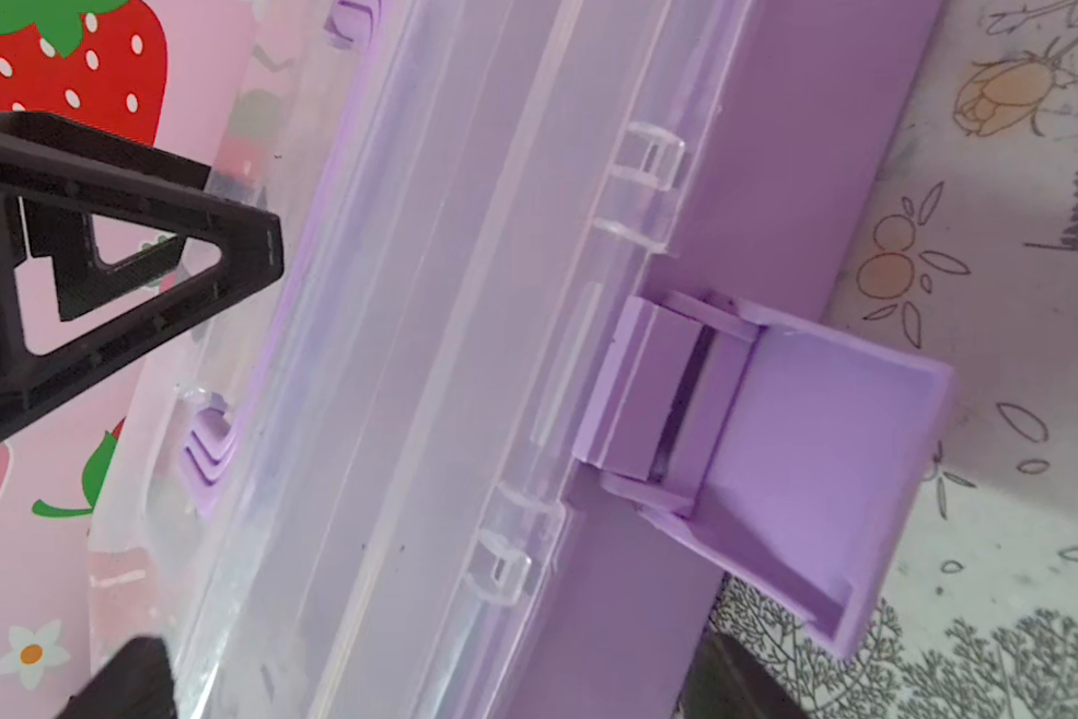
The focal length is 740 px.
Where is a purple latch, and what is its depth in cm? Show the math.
Pixel: (760, 426)
Opposite edges: (711, 560), (798, 320)
Apparent span = sqrt((798 - 711)^2 + (560 - 320)^2) = 255 px
Physical span ≈ 4.6 cm
Depth = focal length * physical span / apparent span = 740 * 4.6 / 255 = 13.3 cm
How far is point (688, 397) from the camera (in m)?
0.150
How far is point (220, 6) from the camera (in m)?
0.721
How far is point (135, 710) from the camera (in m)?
0.083
